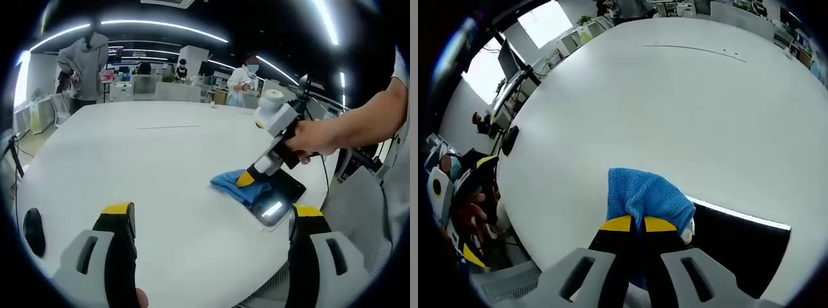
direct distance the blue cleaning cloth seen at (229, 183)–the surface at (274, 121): 166 millimeters
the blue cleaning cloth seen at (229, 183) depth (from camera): 303 millimeters
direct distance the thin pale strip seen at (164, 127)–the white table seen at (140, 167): 328 millimeters
